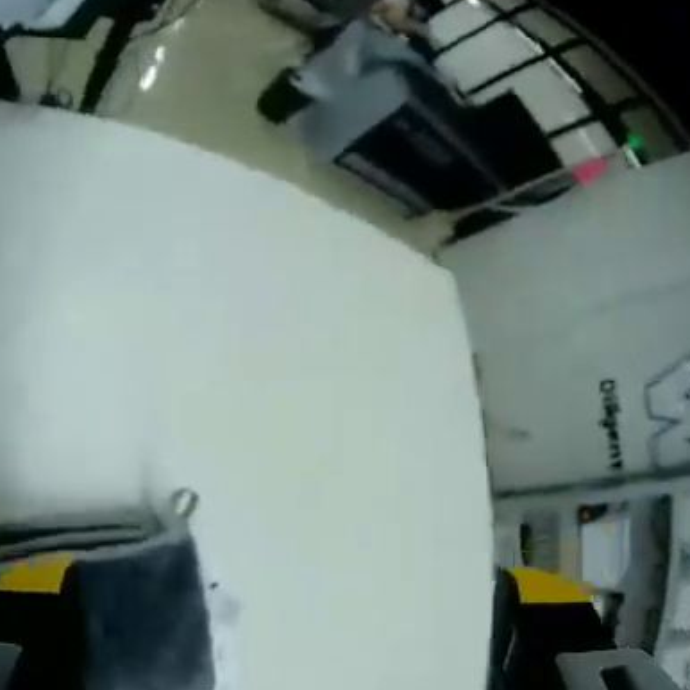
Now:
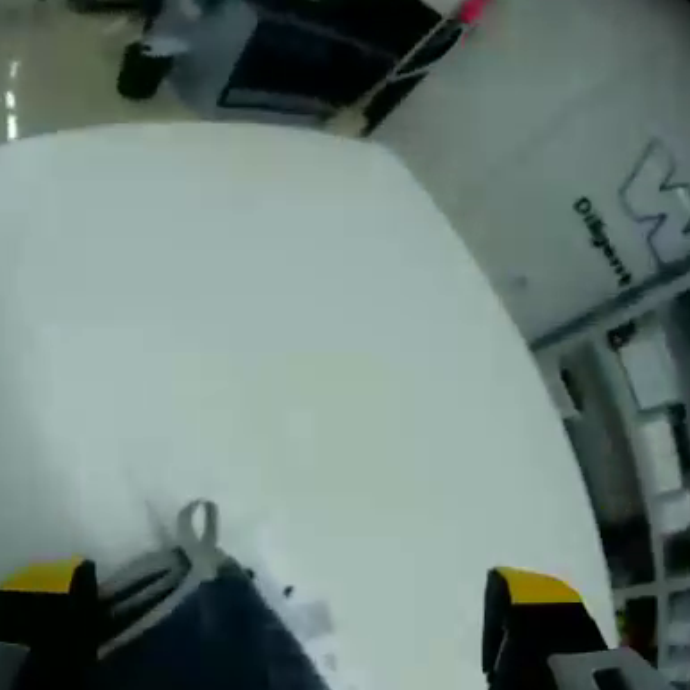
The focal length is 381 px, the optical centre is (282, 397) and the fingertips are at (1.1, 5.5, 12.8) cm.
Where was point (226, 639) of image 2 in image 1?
[161, 590]
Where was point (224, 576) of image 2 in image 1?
[185, 546]
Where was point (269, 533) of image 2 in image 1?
[215, 538]
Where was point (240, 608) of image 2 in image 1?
[182, 574]
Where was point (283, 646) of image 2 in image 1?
[198, 614]
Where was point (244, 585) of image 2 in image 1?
[193, 559]
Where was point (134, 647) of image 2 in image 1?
[93, 566]
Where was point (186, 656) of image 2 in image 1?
[133, 586]
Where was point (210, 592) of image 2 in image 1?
[171, 552]
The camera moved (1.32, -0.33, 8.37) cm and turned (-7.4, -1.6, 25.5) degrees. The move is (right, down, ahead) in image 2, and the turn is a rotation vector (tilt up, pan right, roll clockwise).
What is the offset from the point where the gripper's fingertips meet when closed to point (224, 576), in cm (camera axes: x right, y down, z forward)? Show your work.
Same point in image 1: (185, 546)
Lens distortion: large, but it has little effect on this depth
Without the rotation = (185, 546) rotated by (7.4, 1.6, -25.5) degrees = (259, 516)
Disparity in y = 516 − 576 = -60 px
Pixels from centre = 516 − 397 = 119 px
Depth = (focal length × move down − pixels from centre × move ahead) ÷ disparity = (381 × (-0.33) − 119 × 8.37) ÷ (-60) = (-125.73 − 996.03) ÷ (-60) = -1121.76 ÷ (-60) = 18.7 cm
Right of the camera ≈ -3.1 cm
Down from the camera ≈ 9.6 cm
Offset = (right, down, depth) − fingertips = (-3.1, 9.6, 18.7) − (1.1, 5.5, 12.8) = (-4.2, 4.1, 5.9) cm
Would the fingertips close on that exact spot? no
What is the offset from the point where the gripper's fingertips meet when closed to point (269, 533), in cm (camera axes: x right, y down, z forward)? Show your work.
Same point in image 1: (215, 538)
Lens distortion: too large to triangulate
Depth ≈ 26.1 cm
Right of the camera ≈ -0.9 cm
Down from the camera ≈ 9.7 cm
Offset = (right, down, depth) − fingertips = (-0.9, 9.7, 26.1) − (1.1, 5.5, 12.8) = (-2.0, 4.2, 13.3) cm
Would the fingertips close on that exact spot? no
